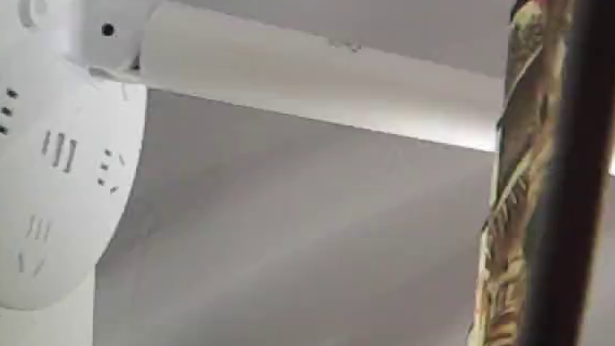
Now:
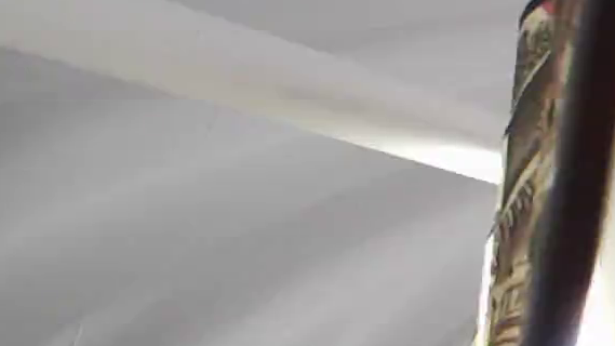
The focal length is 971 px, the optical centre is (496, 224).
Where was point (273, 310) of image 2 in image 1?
[456, 340]
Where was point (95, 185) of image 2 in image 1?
[288, 235]
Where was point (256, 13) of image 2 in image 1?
[422, 61]
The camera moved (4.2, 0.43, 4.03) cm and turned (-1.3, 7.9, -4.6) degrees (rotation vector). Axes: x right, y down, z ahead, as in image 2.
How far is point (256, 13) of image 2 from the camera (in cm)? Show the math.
Same point in image 1: (422, 61)
Lens distortion: small
With the camera's turn undone = (422, 61) rotated by (1.3, -7.9, 4.6) degrees = (299, 24)
Shift in x = 299 - 256 = 43 px
Pixels from centre = 299 - 496 = -197 px
Depth = (focal length * move right - pixels from centre * move ahead) / shift = (971 * 4.2 - (-197) * 4.03) / 43 = (4078.2 - (-793.91)) / 43 = 4872.11 / 43 = 113.3 cm
